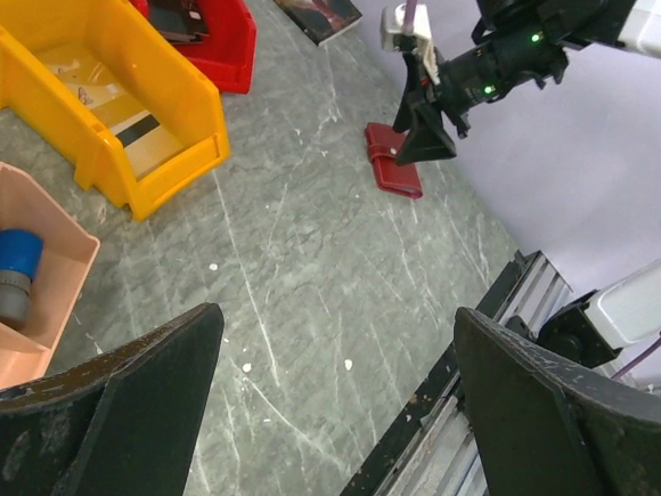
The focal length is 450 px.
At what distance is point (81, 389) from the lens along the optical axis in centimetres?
7.9

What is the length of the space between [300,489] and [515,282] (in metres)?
0.484

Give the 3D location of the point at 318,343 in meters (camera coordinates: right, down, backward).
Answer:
(-0.011, 0.092, -0.429)

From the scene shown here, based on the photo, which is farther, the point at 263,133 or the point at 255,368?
the point at 263,133

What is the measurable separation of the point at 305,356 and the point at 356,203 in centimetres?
21.5

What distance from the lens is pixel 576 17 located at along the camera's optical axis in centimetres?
38.7

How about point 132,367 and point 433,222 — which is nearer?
point 132,367

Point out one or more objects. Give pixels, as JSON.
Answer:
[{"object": "yellow bin", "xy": [177, 155]}]

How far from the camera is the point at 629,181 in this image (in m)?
0.638

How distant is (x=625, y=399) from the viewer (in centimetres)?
7.6

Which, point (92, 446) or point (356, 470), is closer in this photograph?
point (92, 446)

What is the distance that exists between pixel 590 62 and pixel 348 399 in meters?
0.558

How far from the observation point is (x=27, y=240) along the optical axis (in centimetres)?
30.5

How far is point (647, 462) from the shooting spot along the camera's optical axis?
2.33 inches

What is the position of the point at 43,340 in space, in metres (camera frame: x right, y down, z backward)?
(-0.190, 0.061, -0.296)

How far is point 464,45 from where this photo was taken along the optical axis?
0.698 m

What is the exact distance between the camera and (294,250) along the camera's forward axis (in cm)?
46.5

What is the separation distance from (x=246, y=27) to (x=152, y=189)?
22.0 cm
